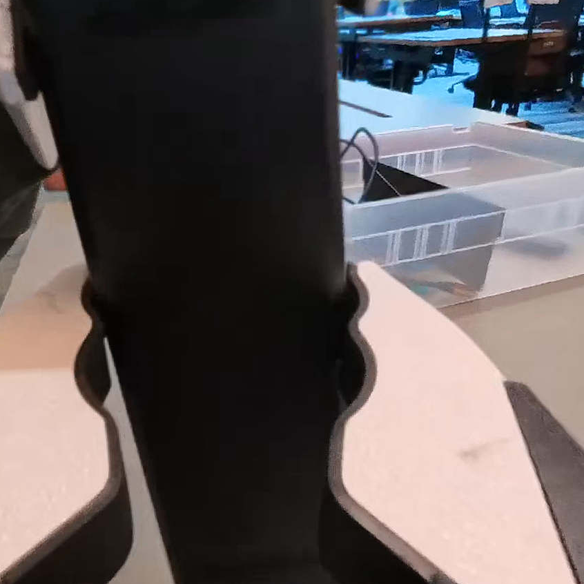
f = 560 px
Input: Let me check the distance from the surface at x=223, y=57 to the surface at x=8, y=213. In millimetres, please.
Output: roughly 197 mm
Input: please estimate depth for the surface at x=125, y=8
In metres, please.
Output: roughly 0.082 m
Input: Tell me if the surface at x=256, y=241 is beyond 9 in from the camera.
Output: no
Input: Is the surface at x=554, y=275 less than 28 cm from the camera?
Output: no
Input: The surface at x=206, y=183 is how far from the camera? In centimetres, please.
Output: roughly 9.5 cm
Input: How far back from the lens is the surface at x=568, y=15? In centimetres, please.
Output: roughly 356.4 cm
